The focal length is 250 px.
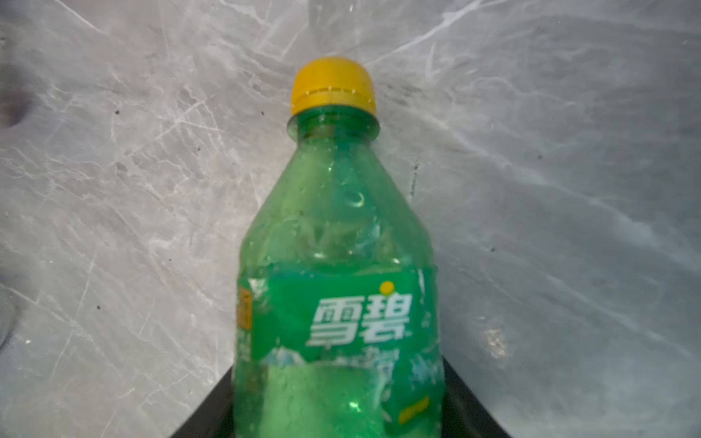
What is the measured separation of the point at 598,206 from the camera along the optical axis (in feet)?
0.304

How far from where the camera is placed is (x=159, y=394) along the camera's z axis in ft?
0.413

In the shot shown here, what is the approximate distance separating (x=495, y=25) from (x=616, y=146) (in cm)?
6.3

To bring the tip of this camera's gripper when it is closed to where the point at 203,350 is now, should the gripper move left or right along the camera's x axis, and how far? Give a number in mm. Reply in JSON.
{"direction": "left", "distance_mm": 68}

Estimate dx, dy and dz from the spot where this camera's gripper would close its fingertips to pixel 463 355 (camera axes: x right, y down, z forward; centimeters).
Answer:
(5.1, 0.5, 0.7)

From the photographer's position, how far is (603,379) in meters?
0.093

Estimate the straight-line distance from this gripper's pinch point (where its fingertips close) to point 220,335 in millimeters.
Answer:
64

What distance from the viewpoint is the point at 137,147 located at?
12.7 centimetres

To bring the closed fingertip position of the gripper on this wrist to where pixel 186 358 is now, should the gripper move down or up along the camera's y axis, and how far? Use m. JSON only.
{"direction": "down", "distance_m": 0.018}

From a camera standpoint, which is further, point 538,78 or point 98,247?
point 98,247

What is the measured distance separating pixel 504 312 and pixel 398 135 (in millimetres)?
80

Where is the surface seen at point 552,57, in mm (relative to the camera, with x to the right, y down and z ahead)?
(81, -56, 95)

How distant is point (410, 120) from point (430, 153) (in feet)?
0.052

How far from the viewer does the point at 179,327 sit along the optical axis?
124 millimetres

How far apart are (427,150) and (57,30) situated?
209 mm

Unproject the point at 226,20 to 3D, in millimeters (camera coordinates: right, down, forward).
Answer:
(-56, -87, 118)

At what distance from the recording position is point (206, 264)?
0.121 meters

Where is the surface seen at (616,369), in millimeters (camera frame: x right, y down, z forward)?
(103, 55, 92)

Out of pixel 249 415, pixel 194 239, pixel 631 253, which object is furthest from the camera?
pixel 194 239

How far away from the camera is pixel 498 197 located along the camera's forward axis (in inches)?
3.88

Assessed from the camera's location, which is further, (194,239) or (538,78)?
(194,239)

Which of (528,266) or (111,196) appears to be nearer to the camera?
(528,266)

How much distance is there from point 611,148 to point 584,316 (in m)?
0.060

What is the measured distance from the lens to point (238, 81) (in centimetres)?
11.7

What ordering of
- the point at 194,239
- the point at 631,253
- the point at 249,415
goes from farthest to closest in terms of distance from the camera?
the point at 194,239 > the point at 631,253 > the point at 249,415

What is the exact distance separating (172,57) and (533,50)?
6.43 inches

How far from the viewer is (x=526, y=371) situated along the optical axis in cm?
9.7
